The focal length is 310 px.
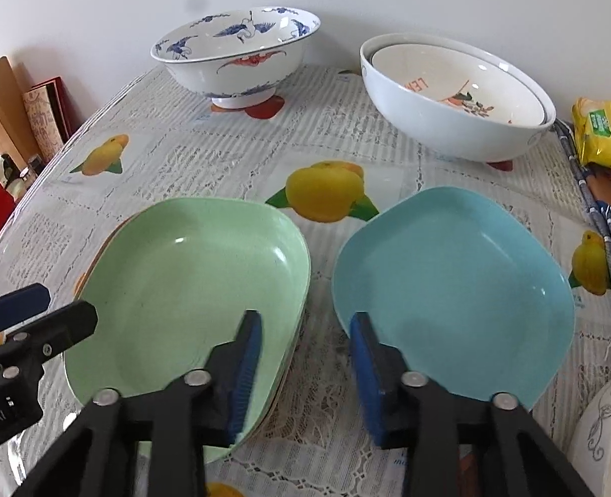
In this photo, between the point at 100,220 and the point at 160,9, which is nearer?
the point at 100,220

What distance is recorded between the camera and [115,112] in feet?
1.075

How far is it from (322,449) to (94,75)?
0.697m

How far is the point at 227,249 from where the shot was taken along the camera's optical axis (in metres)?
0.189

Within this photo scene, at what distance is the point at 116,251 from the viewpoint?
0.551 feet

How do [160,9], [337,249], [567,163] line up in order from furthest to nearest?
[160,9] > [567,163] > [337,249]

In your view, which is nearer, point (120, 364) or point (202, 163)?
point (120, 364)

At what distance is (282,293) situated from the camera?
0.170 meters

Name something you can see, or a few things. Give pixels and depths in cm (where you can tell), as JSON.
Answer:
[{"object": "green square plate", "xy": [194, 297], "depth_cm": 17.7}, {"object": "blue square plate", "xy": [450, 287], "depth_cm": 17.9}, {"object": "crane-painted bowl", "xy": [240, 50]}]

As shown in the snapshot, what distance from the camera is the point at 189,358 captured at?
0.158m

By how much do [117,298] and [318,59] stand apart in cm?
37.3

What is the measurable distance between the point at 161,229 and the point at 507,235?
234 mm

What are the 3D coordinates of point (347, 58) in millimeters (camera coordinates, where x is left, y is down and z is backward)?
(-55, -251, -352)

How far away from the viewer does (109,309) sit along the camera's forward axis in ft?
0.527

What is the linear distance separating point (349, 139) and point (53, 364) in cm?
30.9

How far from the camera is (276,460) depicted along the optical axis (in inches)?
5.26

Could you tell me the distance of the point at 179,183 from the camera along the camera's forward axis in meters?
0.241

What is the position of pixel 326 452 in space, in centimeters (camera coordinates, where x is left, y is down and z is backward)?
(-1.1, 10.6, -13.5)
